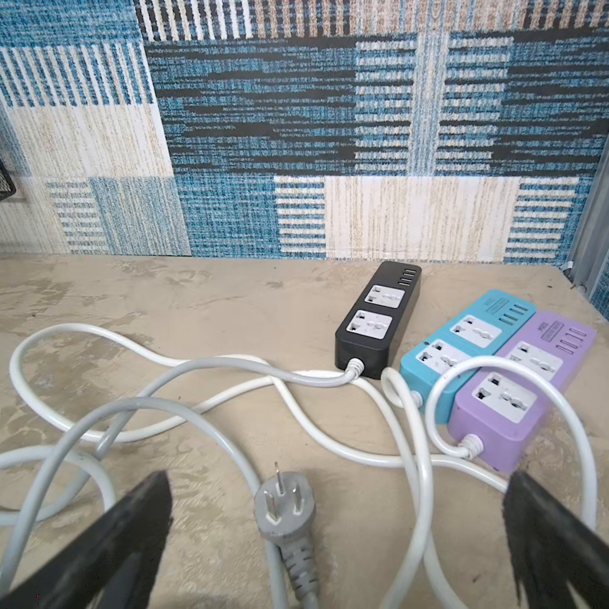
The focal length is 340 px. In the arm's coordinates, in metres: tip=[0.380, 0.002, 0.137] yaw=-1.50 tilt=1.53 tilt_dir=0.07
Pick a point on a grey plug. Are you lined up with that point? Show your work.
Grey plug: at (282, 505)
Where the gripper would land if it went straight down: below the picture
Error right in the picture ≈ -0.036 m
Error up in the picture ≈ 0.057 m
Picture right, in the arm's axes = (cos(yaw), sin(yaw)) = (cos(-1.50), sin(-1.50)) = (0.071, -0.997)
Picture up, in the arm's axes = (-sin(yaw), cos(yaw)) = (0.997, 0.071)
Move = error right × picture right + error up × picture up = -0.036 × (0.071, -0.997) + 0.057 × (0.997, 0.071) = (0.054, 0.040) m
New position = tip + move = (0.380, 0.002) + (0.054, 0.040) = (0.434, 0.042) m
Length of the move = √(0.054² + 0.040²) = 0.067 m
Lined up (within 0.02 m)? 0.067 ≥ 0.02, so no
